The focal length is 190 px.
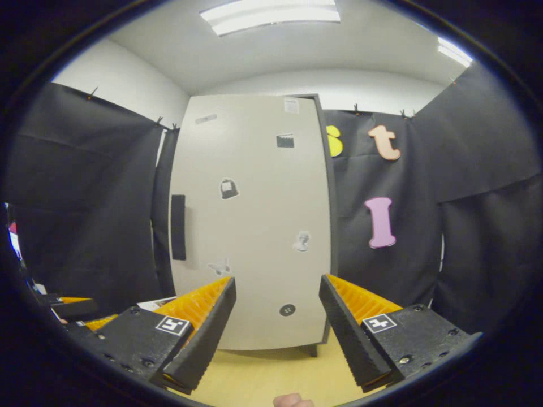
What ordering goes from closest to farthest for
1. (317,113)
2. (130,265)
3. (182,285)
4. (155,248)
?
(182,285) → (317,113) → (130,265) → (155,248)

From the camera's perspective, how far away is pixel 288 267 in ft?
1.246

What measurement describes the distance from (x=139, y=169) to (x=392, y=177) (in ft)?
4.999

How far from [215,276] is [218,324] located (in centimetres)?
29.3

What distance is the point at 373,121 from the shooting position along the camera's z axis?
1.004 m

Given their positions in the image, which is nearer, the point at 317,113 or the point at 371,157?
the point at 317,113

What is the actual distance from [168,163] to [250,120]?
0.948 m

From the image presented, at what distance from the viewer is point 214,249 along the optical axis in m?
0.365

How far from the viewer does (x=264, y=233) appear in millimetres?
387

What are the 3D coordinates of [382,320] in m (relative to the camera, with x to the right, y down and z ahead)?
(0.057, 0.068, 0.062)

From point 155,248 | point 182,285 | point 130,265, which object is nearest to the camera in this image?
point 182,285

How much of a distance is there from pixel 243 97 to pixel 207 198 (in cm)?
34.1

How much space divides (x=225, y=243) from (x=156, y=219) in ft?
3.022

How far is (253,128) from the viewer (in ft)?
1.393

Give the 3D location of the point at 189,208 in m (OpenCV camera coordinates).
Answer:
(-0.180, 0.011, 0.373)

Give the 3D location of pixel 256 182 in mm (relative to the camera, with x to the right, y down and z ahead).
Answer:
(-33, -54, 403)

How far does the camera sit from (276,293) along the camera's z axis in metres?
0.365

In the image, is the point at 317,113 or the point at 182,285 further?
the point at 317,113

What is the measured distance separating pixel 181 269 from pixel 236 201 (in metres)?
0.213

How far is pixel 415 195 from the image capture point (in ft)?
2.632

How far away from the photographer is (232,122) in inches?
16.58

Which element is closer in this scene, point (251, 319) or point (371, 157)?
point (251, 319)

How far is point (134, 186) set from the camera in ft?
2.865
